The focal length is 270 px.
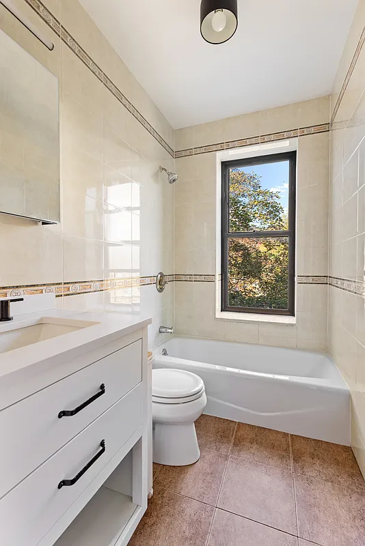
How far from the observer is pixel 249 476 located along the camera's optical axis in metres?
1.42

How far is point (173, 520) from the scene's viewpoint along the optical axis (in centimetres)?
116

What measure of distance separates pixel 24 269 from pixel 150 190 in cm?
138

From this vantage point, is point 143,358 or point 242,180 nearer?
point 143,358

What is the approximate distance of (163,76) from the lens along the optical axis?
204cm

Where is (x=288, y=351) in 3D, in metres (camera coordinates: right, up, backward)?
(0.95, -0.70, -2.41)

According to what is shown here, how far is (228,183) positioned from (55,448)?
271 centimetres

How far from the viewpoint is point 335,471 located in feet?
4.79

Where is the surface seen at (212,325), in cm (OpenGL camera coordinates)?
(30, -53, -272)

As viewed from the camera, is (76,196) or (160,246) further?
(160,246)

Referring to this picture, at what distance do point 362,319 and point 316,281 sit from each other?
0.99 m

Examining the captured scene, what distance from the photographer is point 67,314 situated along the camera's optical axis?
1.19m

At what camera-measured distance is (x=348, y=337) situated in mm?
1685

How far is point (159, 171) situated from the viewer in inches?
97.1

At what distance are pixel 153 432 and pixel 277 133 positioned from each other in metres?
2.56

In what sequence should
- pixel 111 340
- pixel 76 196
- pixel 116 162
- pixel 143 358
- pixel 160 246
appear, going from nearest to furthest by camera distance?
pixel 111 340
pixel 143 358
pixel 76 196
pixel 116 162
pixel 160 246

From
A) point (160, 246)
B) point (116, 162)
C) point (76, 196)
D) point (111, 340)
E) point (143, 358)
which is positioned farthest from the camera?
point (160, 246)

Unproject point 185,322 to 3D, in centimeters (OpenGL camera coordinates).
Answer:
(3, -52, -282)

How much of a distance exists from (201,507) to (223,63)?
8.70 ft

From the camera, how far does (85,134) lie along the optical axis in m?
1.52

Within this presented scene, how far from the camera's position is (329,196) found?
2295mm

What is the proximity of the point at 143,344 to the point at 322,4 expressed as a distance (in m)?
2.03

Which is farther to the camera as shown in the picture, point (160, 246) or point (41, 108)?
point (160, 246)
